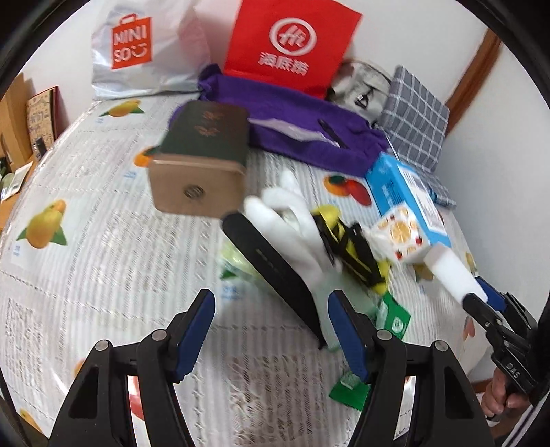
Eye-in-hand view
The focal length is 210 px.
Between the point at (430, 217) and the point at (207, 271), the more distant from the lens is the point at (430, 217).
Between the point at (164, 85) and the point at (430, 312), the more distant from the lens is the point at (164, 85).
Between the point at (368, 86) and the point at (432, 337), the more distant from the lens is the point at (368, 86).
The range from the camera to the point at (360, 284) is 17.8 centimeters.
The point at (164, 85) lies at a distance from the point at (430, 312) of about 55.7 centimeters.
